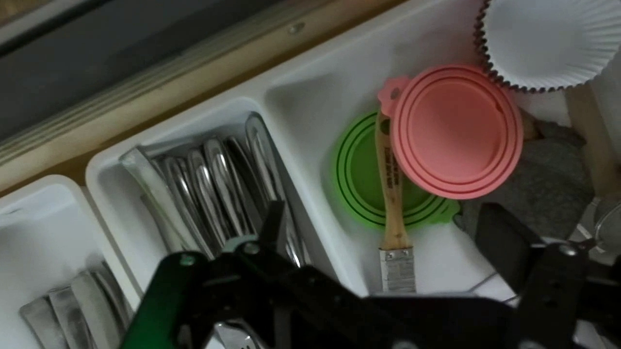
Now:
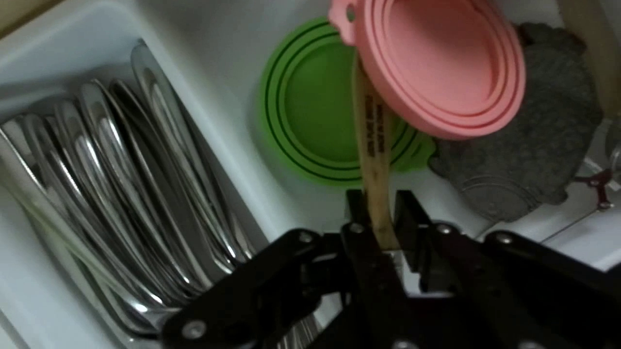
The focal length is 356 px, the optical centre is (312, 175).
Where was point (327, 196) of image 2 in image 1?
[374, 236]
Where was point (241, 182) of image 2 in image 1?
[320, 226]
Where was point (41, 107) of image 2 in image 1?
[177, 153]
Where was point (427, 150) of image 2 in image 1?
[453, 210]
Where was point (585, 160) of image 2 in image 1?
[577, 228]
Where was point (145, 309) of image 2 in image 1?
hidden
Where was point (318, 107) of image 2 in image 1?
[374, 169]
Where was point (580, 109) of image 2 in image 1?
[576, 190]
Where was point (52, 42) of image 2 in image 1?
[201, 118]
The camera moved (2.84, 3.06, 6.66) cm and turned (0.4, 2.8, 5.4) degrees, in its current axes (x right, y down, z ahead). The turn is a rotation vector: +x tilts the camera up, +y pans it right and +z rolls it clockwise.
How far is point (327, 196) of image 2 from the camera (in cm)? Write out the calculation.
Match in image 1: (374, 236)
Lens distortion: small
Without the rotation = (374, 236) rotated by (-0.4, -2.8, -5.4) degrees = (362, 233)
Shift in y = 233 - 196 = 37 px
Pixels from centre = 233 - 175 = 58 px
Depth = (focal length · move down - pixels from centre · move ahead) / shift = (356 · 3.06 - 58 · 6.66) / 37 = (1089.36 - 386.28) / 37 = 703.08 / 37 = 19.0 cm
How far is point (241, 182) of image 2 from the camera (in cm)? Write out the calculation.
Match in image 1: (320, 226)
Lens distortion: small
Without the rotation = (320, 226) rotated by (-0.4, -2.8, -5.4) degrees = (308, 228)
Shift in x = 308 - 241 = 67 px
Pixels from centre = 308 - 312 = -4 px
Depth = (focal length · move right - pixels from centre · move ahead) / shift = (356 · 2.84 - (-4) · 6.66) / 67 = (1011.04 - (-26.64)) / 67 = 1037.68 / 67 = 15.5 cm
